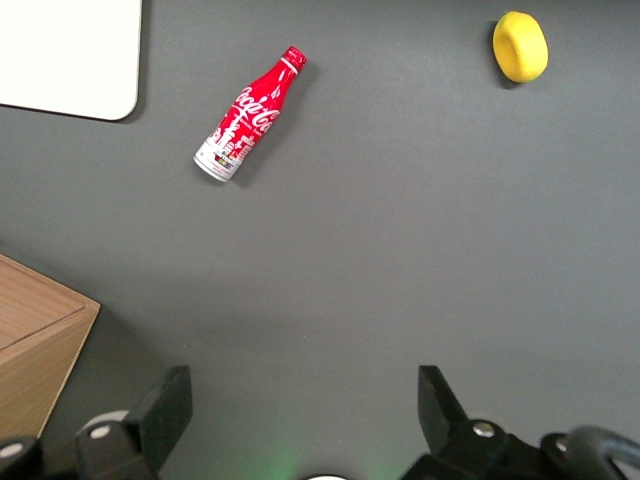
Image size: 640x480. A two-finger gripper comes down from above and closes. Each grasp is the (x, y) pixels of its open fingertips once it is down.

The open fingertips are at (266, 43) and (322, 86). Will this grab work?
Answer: No

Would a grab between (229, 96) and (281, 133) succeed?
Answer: Yes

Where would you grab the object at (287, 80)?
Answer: [[233, 96], [276, 133]]

